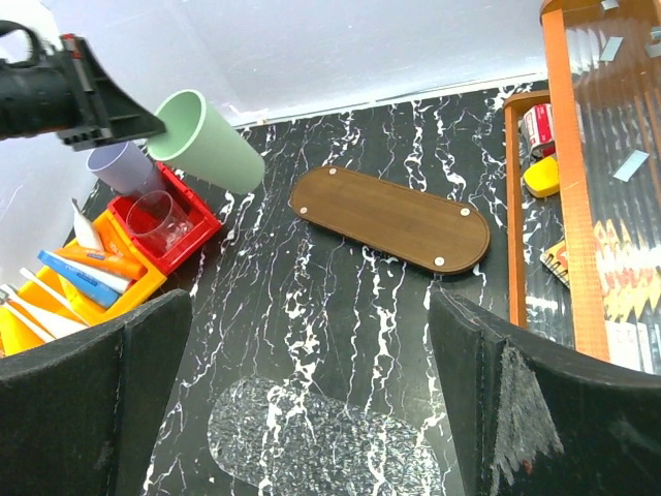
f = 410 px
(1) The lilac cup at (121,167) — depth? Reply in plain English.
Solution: The scene depth at the lilac cup at (121,167) is 60.3 centimetres.
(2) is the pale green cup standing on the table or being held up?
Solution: it's being held up, tilted, by the gripper at the upper left.
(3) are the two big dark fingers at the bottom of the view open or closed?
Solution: open, wide apart
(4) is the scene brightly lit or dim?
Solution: brightly lit
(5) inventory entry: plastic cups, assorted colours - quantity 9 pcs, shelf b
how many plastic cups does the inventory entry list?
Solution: the entry lists 9 pcs of plastic cups.
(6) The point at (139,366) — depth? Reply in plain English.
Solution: Relative to the camera, the point at (139,366) sits at a depth of 10.5 centimetres.
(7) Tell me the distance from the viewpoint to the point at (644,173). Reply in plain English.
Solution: Relative to the camera, the point at (644,173) sits at a depth of 32.3 centimetres.
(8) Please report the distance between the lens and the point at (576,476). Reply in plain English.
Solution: The point at (576,476) is at a depth of 6.8 centimetres.
